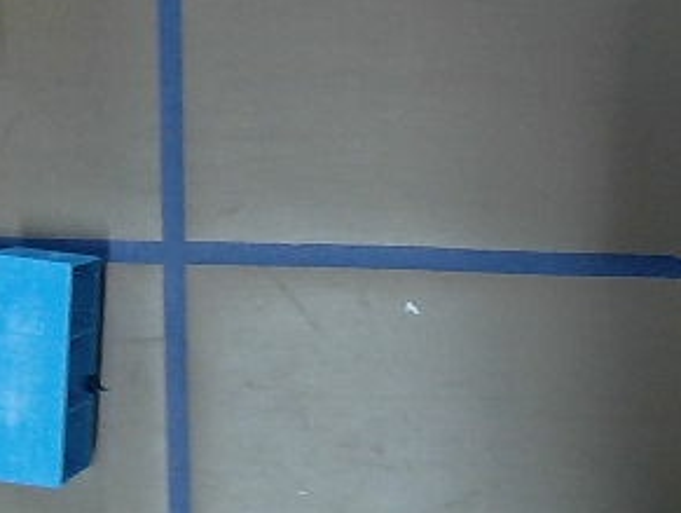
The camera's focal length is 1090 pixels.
Prompt: Estimate the camera's range to pixel (431, 361). Reply in plain English.
Response: The depth is 47.6 cm.

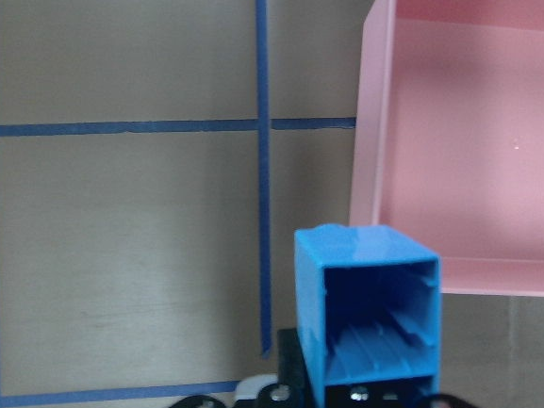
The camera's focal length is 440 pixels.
Prompt: Estimate the camera's range to pixel (25, 57). Reply in plain English.
Response: The depth is 38.5 cm.

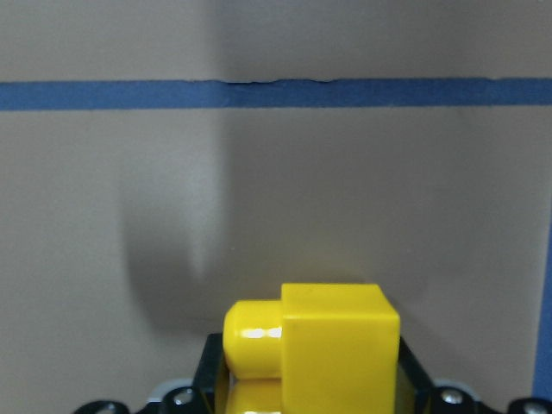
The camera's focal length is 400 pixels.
Prompt: Estimate the camera's range to pixel (316, 296). Reply in plain English.
Response: The depth is 13.8 cm.

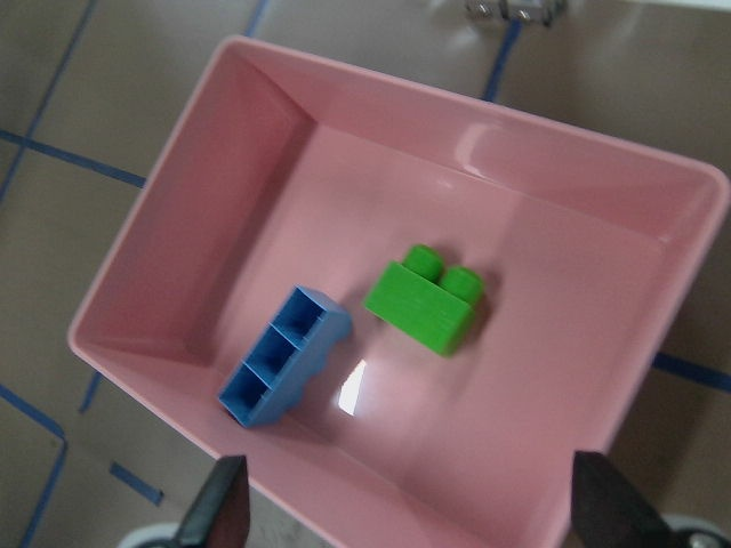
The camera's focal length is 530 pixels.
Prompt: Estimate the camera's range to pixel (22, 321). Reply in plain English.
Response: The depth is 53.2 cm.

